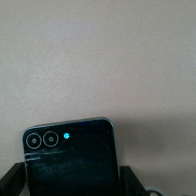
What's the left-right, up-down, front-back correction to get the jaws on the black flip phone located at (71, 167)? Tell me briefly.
The fingertips need to go 0.0 cm left, 1.7 cm up and 3.1 cm back.
